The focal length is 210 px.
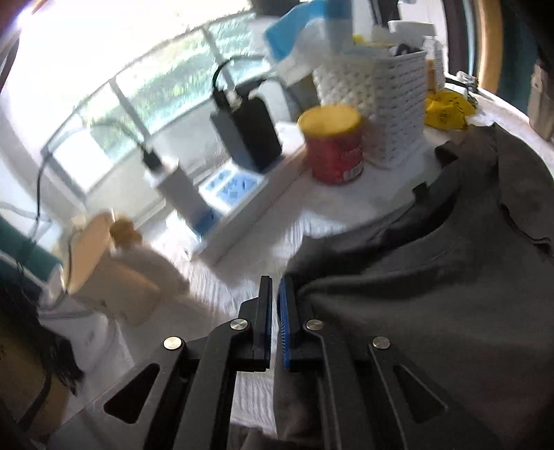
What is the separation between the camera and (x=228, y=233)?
7.15 inches

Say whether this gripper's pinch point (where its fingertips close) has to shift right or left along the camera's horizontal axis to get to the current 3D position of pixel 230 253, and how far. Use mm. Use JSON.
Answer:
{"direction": "left", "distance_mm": 39}

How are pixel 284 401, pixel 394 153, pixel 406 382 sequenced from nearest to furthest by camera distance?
1. pixel 406 382
2. pixel 284 401
3. pixel 394 153

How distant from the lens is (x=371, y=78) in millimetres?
125

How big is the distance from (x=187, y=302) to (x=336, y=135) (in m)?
0.187

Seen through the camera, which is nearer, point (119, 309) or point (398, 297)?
point (398, 297)

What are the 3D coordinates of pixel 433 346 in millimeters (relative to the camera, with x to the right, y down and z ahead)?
(94, 70, 86)

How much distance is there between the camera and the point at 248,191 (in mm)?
188

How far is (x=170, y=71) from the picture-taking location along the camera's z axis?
3.611 feet

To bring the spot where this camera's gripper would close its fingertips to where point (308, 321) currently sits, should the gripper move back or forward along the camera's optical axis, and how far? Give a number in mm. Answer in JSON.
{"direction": "back", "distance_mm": 50}

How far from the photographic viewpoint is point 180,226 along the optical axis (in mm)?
185

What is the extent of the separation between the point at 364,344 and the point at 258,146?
0.169 metres

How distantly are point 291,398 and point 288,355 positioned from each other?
0.194 ft

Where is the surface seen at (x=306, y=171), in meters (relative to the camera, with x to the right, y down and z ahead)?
(0.034, -0.061, 0.218)

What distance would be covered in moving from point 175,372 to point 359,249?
12.4 centimetres

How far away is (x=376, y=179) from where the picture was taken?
18.8 cm

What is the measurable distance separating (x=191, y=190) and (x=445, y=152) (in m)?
0.254

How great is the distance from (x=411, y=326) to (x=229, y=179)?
19.9 cm

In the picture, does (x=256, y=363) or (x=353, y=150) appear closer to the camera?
(x=256, y=363)

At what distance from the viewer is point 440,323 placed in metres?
0.093

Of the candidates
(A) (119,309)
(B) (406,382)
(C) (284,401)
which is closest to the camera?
(B) (406,382)

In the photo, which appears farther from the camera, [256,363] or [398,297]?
[398,297]

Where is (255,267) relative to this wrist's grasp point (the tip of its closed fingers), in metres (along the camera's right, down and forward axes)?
(-0.016, -0.004, 0.042)

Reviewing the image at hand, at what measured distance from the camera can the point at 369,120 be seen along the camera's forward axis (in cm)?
15.9

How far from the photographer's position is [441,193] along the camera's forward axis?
0.410 feet

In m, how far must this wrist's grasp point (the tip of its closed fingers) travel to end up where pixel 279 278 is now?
0.031

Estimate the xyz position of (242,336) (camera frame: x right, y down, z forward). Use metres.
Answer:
(-0.013, 0.041, 0.074)
